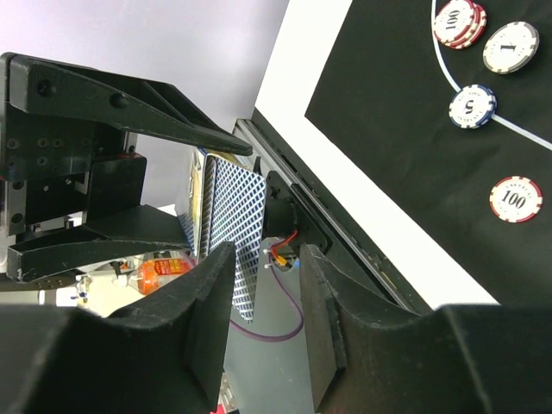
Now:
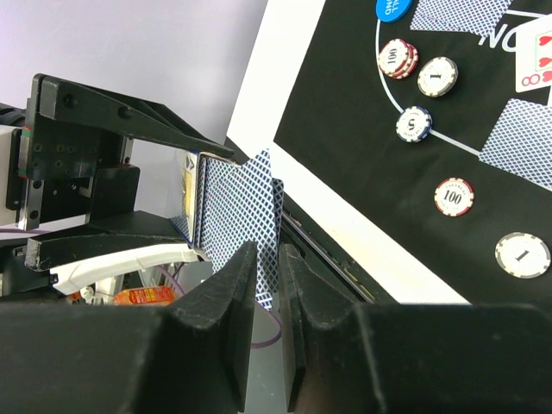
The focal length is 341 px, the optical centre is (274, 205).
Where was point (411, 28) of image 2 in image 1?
out of view
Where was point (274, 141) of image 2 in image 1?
[306, 116]
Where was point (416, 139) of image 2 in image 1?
[473, 125]
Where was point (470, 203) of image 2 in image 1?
[536, 209]
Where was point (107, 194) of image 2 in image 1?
[105, 189]
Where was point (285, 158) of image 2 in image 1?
[317, 136]
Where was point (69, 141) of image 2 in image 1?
[52, 133]
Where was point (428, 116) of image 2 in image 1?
[492, 98]
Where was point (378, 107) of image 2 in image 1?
[428, 83]
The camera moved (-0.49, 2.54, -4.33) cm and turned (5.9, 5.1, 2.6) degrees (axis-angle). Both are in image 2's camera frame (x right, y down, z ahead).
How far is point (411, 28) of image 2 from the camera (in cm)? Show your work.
In image 1: out of view, so can't triangulate
Depth by eye: about 39.8 cm
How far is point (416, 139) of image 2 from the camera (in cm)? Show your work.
In image 1: (473, 125)
Lens distortion: small
Without the rotation = (473, 125) rotated by (-5.9, -5.1, -2.6) degrees = (428, 156)
Parallax in y = 156 - 139 = 17 px
Pixels from centre = 156 - 205 = -49 px
Depth = (focal length * move down - pixels from centre * move ahead) / parallax = (341 * 2.54 - (-49) * (-4.33)) / 17 = (866.14 - 212.17) / 17 = 653.97 / 17 = 38.5 cm
